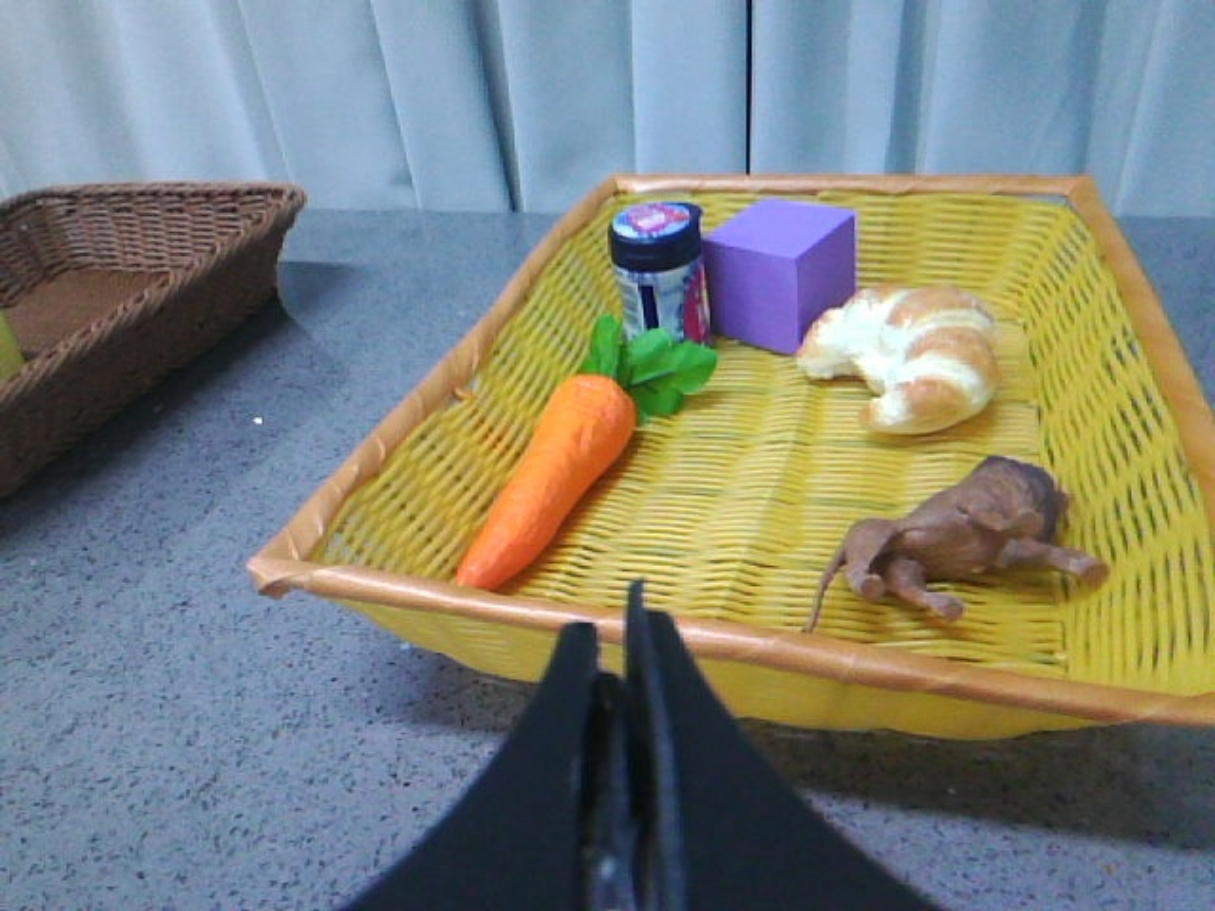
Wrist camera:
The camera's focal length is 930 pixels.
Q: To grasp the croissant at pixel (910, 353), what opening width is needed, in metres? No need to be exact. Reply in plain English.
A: Width-wise, the croissant at pixel (910, 353) comes in at 0.10 m.
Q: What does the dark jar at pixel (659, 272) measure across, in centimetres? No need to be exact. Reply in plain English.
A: Width-wise, the dark jar at pixel (659, 272) comes in at 4 cm.
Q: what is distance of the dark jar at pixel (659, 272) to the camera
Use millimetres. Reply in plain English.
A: The camera sees the dark jar at pixel (659, 272) at a depth of 471 mm.
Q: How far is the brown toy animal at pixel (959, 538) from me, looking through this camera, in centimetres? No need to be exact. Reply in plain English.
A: Measured from the camera, the brown toy animal at pixel (959, 538) is 34 cm away.
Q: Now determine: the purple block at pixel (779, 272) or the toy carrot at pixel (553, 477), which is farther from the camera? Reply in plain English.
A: Comparing the toy carrot at pixel (553, 477) and the purple block at pixel (779, 272), the more distant object is the purple block.
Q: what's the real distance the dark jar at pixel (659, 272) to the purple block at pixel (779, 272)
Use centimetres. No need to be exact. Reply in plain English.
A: From the dark jar at pixel (659, 272) to the purple block at pixel (779, 272) it is 6 cm.
